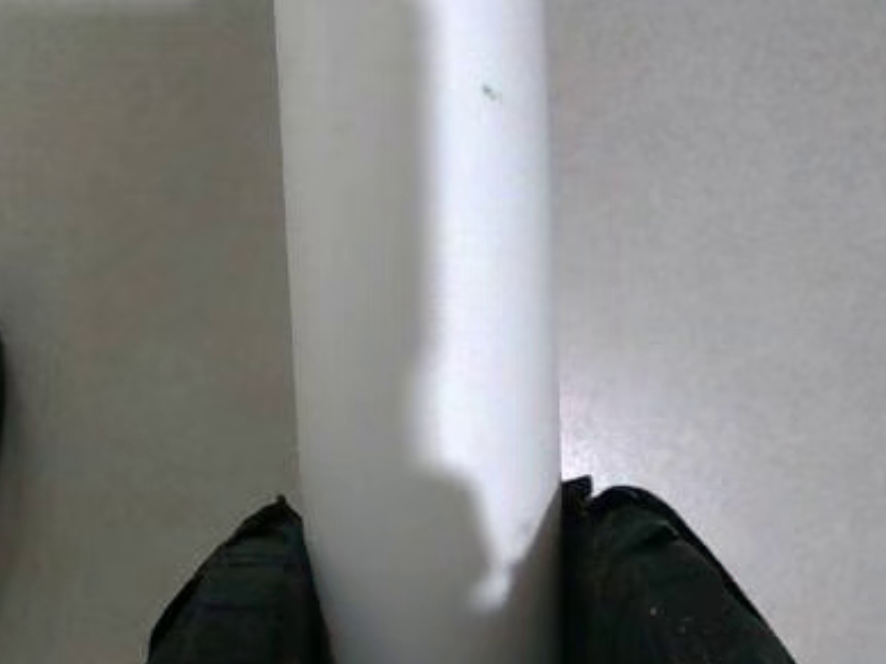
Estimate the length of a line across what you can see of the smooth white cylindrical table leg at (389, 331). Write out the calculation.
True span ≈ 2.5 cm
Edge pixels: (292, 335), (552, 326)
Span in pixels = sqrt((552 - 292)^2 + (335 - 326)^2) = 260 px
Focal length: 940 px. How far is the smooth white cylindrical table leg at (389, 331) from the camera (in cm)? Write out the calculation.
Distance from the camera = focal length * true span / span in pixels = 940 * 2.5 / 260 = 9.0 cm
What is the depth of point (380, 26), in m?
0.082
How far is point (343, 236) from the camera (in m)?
0.085
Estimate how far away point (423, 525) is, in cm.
8.3
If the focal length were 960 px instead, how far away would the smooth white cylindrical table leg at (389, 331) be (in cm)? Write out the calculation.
Distance from the camera = focal length * true span / span in pixels = 960 * 2.5 / 260 = 9.2 cm
